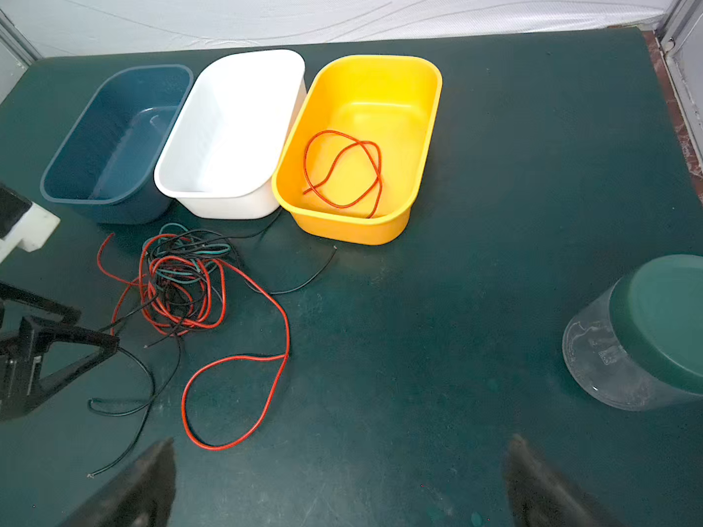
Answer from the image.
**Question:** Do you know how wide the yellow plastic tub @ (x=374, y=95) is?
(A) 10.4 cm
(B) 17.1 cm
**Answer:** B

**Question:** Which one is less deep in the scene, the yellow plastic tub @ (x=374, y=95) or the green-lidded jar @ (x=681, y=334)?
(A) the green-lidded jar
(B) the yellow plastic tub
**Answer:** A

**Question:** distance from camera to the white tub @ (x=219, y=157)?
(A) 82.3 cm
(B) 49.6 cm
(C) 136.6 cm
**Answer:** B

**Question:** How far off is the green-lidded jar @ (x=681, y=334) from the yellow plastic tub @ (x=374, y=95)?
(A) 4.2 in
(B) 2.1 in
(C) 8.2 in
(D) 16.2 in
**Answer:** D

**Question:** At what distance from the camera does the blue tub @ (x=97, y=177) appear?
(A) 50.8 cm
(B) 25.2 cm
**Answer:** A

